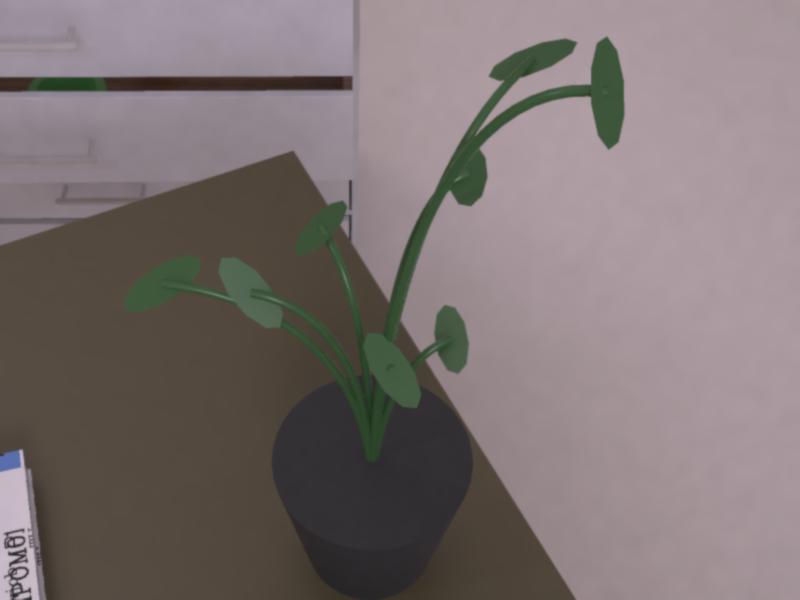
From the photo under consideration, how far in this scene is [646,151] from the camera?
2.194m

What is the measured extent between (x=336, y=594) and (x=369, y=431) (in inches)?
4.83

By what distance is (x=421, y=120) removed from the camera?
7.296 ft

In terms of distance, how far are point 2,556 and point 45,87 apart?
3.294 ft

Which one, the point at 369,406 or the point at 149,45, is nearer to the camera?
the point at 369,406

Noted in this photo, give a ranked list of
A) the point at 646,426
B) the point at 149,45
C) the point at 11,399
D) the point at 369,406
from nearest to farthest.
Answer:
the point at 369,406, the point at 11,399, the point at 149,45, the point at 646,426

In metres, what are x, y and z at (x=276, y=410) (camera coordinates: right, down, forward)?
(-0.075, 0.067, 0.711)

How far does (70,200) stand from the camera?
174.5 cm

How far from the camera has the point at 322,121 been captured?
1.392 meters

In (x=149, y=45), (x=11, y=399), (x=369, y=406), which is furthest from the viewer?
(x=149, y=45)

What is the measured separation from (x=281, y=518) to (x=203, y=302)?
0.543ft

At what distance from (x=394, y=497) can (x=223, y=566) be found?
0.129m

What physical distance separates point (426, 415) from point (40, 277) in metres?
0.307

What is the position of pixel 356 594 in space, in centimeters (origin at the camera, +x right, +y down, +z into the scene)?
(-2.3, 15.9, 63.1)

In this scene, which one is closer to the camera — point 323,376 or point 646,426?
point 323,376

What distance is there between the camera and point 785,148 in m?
2.212

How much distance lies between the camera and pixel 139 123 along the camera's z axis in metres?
1.381

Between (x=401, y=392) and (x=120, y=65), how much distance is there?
3.103ft

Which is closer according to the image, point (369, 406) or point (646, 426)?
point (369, 406)

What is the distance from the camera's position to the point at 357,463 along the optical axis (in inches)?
23.09

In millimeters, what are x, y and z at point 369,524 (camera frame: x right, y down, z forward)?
(-15, 108, 566)

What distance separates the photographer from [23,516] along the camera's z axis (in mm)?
637

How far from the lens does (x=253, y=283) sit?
49.9 centimetres
